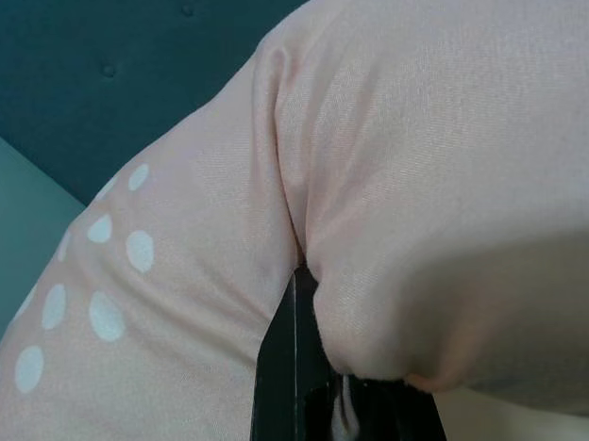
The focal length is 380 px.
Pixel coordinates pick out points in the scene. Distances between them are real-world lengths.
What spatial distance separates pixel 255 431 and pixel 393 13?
8.2 centimetres

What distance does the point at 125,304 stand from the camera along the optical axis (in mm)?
114

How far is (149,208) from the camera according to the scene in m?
0.120

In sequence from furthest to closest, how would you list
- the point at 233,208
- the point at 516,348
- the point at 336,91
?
the point at 233,208, the point at 336,91, the point at 516,348

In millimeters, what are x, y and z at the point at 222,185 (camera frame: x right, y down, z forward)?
(-20, -10, 108)

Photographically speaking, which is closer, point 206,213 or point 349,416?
point 349,416

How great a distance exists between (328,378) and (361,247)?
0.024 m

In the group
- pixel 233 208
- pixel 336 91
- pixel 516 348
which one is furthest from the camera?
pixel 233 208

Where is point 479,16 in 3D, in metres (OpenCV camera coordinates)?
(0.031, -0.034, 0.063)

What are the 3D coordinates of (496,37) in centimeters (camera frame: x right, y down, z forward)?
(3.2, -2.9, 6.0)

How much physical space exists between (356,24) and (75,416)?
0.404ft

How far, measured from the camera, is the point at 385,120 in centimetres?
6.7

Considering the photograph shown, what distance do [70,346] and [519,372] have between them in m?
0.118

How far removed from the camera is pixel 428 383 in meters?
0.067

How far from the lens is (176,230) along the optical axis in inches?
4.42

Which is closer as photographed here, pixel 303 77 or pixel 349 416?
pixel 349 416

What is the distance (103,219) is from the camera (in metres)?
0.134

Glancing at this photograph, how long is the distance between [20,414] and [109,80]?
2.464 ft

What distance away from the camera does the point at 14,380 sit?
12.1cm

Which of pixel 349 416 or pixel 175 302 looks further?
pixel 175 302

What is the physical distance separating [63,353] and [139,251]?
3.8 cm

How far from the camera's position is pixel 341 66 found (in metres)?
0.081

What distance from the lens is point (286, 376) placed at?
0.221 feet
